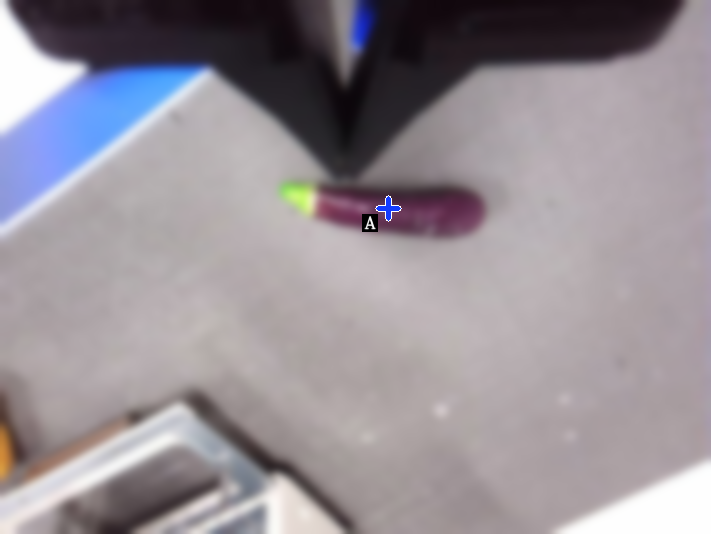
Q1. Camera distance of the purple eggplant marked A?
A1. 39.8 centimetres

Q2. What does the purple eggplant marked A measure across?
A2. 3.4 centimetres

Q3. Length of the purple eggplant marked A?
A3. 15.3 centimetres

